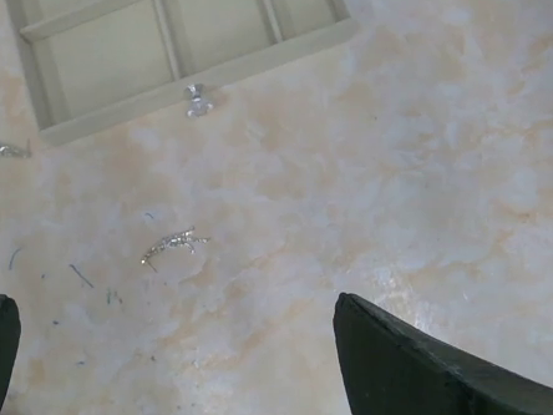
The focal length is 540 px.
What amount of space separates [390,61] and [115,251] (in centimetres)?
23.1

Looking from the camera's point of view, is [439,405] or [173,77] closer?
[439,405]

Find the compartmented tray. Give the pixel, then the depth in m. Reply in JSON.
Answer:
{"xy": [178, 23], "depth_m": 0.391}

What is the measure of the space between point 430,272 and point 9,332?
291 mm

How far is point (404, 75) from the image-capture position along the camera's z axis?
0.39 meters

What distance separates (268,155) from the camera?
380 millimetres

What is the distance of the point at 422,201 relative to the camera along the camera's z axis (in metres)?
0.37

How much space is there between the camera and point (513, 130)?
0.38 meters

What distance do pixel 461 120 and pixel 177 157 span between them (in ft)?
0.63

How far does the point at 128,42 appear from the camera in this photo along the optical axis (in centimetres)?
39.0

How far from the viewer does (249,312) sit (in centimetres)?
36.6

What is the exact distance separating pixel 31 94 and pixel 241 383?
9.80 inches

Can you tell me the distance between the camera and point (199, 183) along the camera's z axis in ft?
1.24

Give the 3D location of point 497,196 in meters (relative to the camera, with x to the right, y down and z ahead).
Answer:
(0.140, -0.007, 0.374)

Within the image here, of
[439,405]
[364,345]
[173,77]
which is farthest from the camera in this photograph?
[173,77]

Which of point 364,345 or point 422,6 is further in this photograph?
point 422,6

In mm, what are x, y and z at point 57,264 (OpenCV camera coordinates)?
(-159, 42, 372)

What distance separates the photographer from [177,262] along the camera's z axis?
0.37 m
